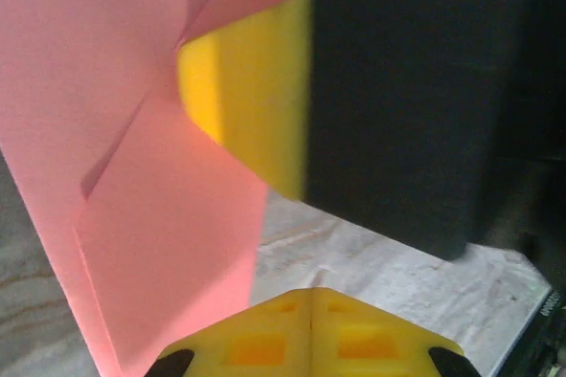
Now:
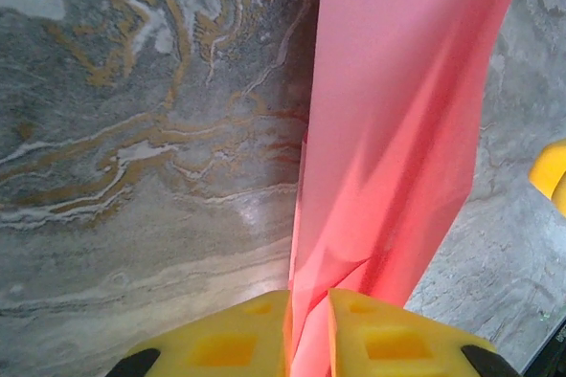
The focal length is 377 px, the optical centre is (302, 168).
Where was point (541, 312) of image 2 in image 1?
[513, 298]
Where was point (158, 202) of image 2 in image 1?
out of view
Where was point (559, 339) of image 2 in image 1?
[545, 313]
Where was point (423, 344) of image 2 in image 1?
on the gripper
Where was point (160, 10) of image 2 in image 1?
out of view
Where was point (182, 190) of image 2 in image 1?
out of view
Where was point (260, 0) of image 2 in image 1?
out of view
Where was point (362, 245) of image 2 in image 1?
hidden
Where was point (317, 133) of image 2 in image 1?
[71, 280]
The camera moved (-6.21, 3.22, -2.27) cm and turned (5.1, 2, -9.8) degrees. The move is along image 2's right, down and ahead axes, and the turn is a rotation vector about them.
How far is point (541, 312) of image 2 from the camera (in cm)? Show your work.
Same point in image 1: (513, 298)
Lens distortion: small
With the camera's turn undone = (513, 298) rotated by (-5.1, -2, 9.8) degrees = (476, 368)
Parallax in x = 476 - 541 = -65 px
Pixels from centre = 476 - 302 = 174 px
Depth = (focal length * move right - pixels from centre * move ahead) / parallax = (377 * (-6.21) - 174 * (-2.27)) / (-65) = (-2341.17 - (-394.98)) / (-65) = -1946.19 / (-65) = 29.9 cm
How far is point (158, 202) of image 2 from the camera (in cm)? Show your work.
Same point in image 1: out of view, so can't triangulate
Depth by eye ≈ 7.9 cm
